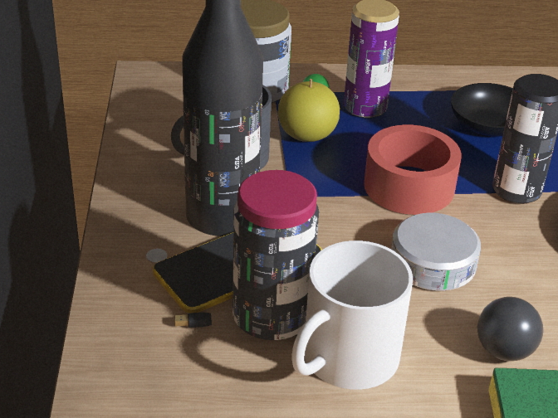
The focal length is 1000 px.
Work out how far the surface at (x=399, y=60) is from the camera's viewpoint. I need it in centimetres. Spell it out. two hundred ninety-two centimetres
Need the farther of the mug at (x=350, y=331) and the bowl at (x=482, y=107) from the camera. the bowl
What distance separates the plug at (x=193, y=319) from the camera in centimetres? Spell it out. ninety-one centimetres
